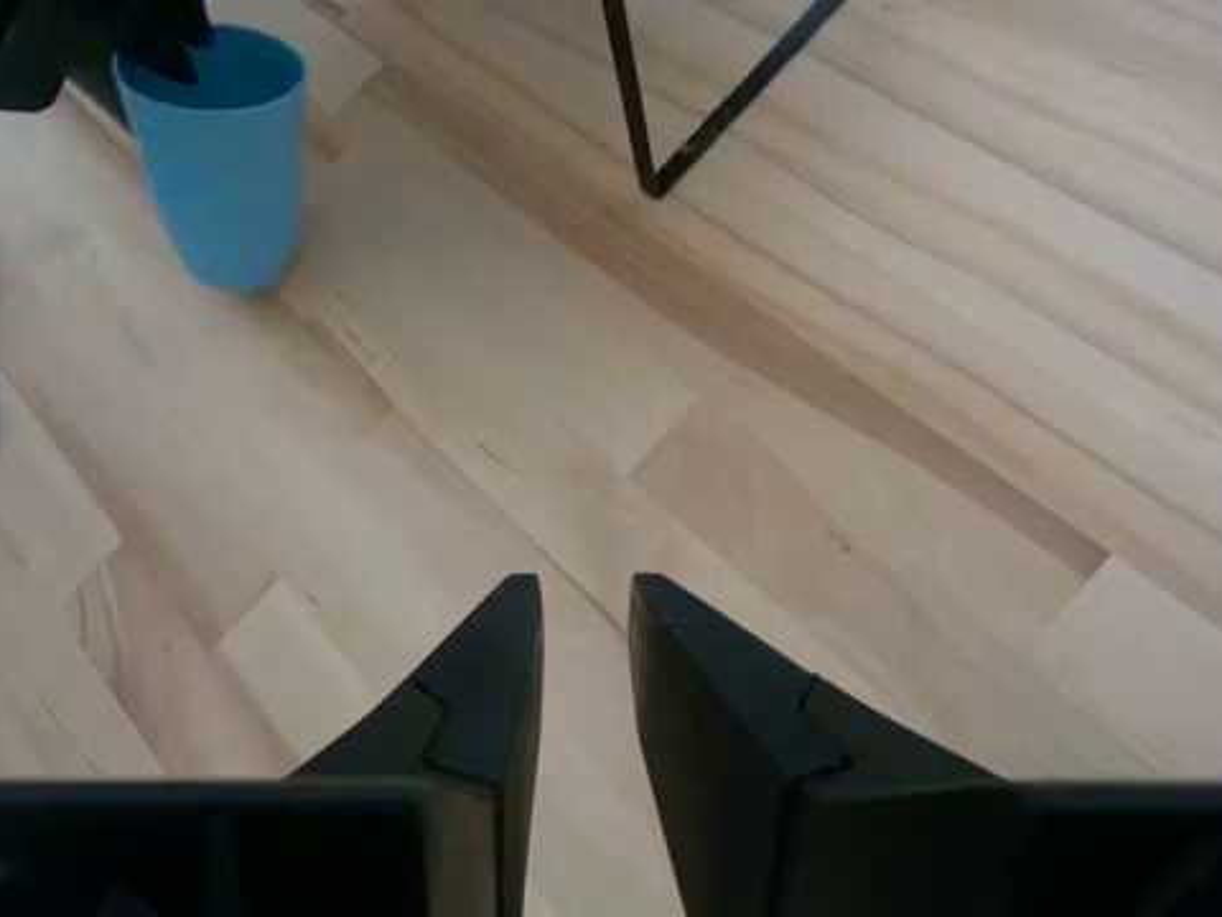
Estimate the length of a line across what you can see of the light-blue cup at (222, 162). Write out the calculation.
True size ≈ 6.6 cm
Edge pixels: (152, 184), (301, 139)
Apparent size = √((301 − 152)² + (184 − 139)²) = 156 px
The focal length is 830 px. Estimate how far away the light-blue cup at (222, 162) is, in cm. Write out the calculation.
Depth = focal length × true size ÷ apparent size = 830 × 6.6 ÷ 156 = 35.1 cm
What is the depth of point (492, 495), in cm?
36.5
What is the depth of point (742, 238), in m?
0.375
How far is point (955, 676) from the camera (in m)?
0.298
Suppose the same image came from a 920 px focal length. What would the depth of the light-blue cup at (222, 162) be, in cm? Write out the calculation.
Depth = focal length × true size ÷ apparent size = 920 × 6.6 ÷ 156 = 38.9 cm
